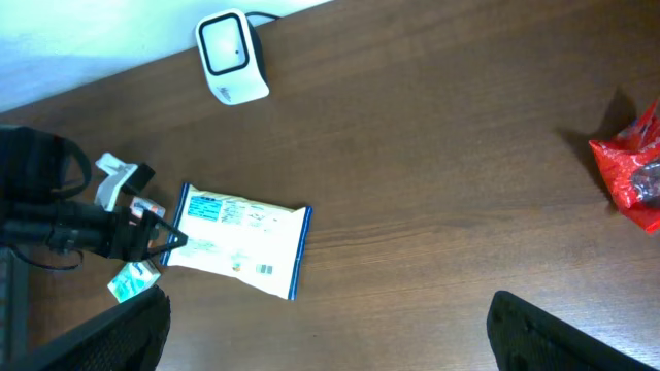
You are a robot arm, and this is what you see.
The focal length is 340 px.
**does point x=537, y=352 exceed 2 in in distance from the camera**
Yes

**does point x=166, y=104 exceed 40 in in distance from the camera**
No

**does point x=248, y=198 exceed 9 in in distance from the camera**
Yes

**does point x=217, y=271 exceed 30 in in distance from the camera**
No

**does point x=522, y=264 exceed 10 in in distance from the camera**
Yes

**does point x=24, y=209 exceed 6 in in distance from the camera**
Yes

